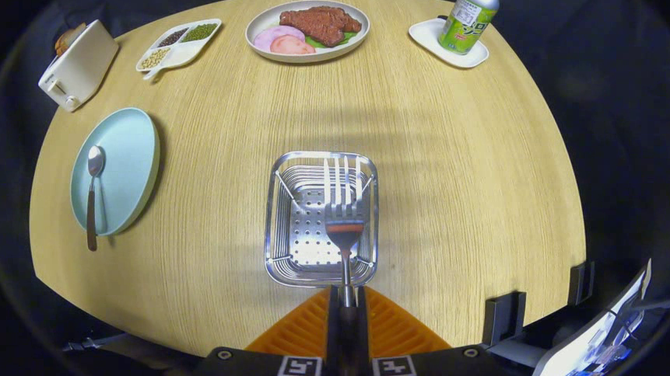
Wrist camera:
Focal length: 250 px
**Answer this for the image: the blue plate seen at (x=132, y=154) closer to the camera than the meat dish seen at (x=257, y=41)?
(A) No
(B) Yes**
(B) Yes

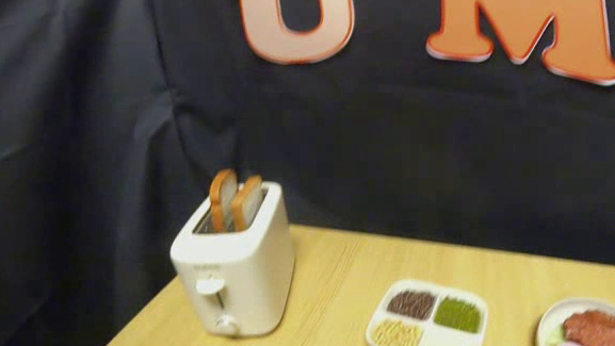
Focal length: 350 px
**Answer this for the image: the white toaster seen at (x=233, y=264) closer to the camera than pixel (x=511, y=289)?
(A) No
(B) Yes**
(B) Yes

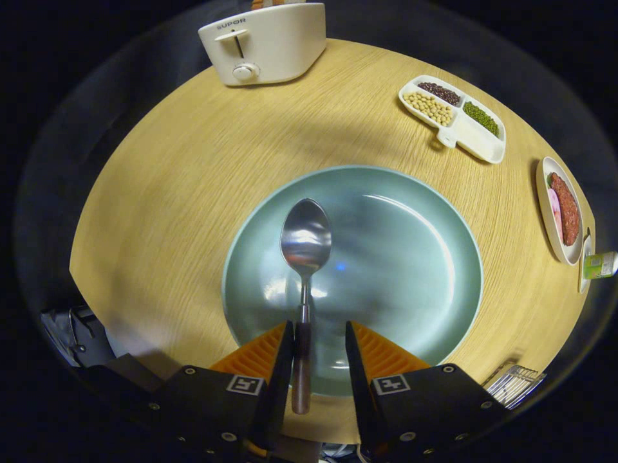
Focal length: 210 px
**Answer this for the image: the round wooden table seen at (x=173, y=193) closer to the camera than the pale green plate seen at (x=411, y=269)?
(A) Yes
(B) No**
(B) No

